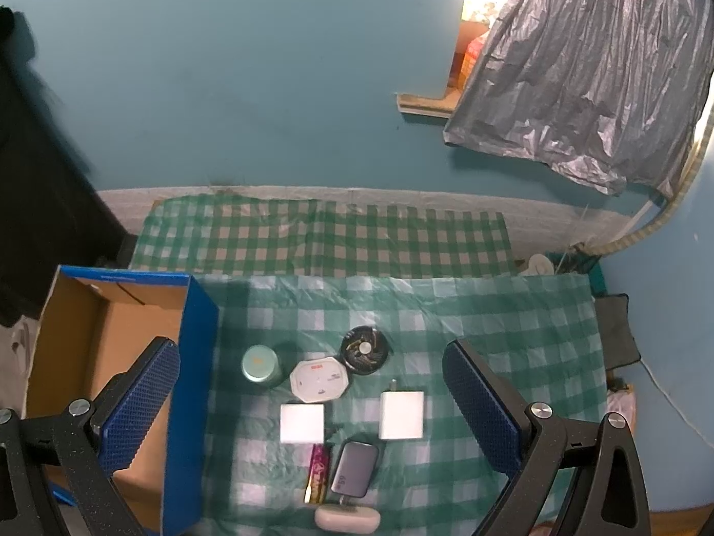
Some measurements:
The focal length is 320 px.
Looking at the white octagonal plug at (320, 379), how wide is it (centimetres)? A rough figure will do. 7 cm
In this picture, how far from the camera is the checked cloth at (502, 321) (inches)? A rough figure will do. 15 in
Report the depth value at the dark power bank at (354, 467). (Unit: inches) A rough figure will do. 11 in
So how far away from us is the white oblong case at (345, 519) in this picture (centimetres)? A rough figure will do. 25 cm
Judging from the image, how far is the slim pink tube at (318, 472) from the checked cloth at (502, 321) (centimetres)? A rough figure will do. 32 cm
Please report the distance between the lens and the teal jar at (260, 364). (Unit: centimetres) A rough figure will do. 33 cm
